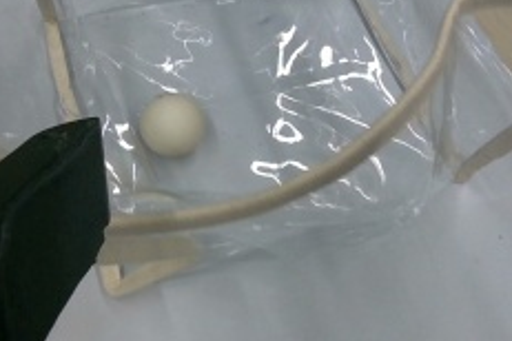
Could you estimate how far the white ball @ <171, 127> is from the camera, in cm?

31 cm

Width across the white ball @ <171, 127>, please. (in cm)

4 cm

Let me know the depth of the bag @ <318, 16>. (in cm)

39 cm

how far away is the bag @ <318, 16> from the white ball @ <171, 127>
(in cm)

16 cm

